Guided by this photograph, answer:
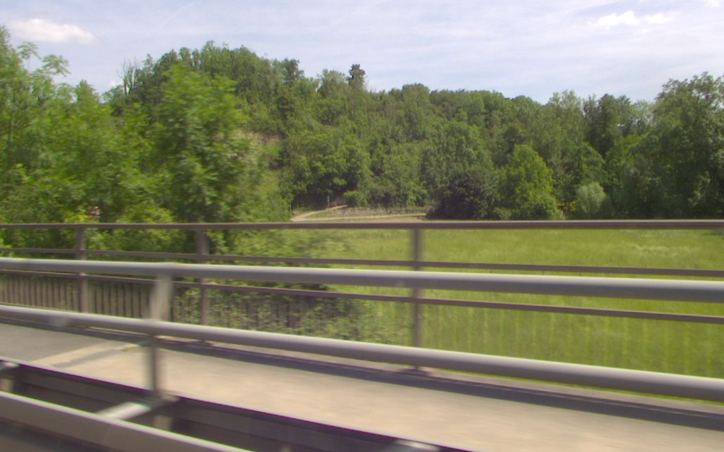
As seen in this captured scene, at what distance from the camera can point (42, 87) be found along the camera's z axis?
14566 mm

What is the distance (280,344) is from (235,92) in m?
4.69

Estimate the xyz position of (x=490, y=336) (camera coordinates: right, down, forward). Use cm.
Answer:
(472, 390, 2314)

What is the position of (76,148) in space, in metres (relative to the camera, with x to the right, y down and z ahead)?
(-6.22, -1.63, 14.04)

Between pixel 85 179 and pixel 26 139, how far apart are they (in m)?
2.55

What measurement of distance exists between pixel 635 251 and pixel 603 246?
404 centimetres

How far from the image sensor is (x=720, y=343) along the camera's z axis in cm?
2256

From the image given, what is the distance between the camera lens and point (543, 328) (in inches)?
972

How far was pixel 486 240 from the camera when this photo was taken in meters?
66.0

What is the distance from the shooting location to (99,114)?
12542mm

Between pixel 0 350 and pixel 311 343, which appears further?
pixel 311 343

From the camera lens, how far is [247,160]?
39.5 ft

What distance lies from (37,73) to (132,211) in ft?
14.9

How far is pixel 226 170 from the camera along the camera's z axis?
1192cm

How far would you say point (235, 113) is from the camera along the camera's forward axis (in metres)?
11.9

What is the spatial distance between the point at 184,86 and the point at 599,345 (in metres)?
17.0

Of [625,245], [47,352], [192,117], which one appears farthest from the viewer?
[625,245]

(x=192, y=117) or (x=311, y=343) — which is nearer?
(x=311, y=343)

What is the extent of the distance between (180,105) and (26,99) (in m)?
4.93

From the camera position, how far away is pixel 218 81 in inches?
470

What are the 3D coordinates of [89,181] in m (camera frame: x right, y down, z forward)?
(-5.41, -0.85, 12.81)

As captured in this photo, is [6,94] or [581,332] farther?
[581,332]

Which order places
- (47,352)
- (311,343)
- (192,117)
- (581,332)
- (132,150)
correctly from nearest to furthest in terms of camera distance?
(47,352) → (311,343) → (192,117) → (132,150) → (581,332)
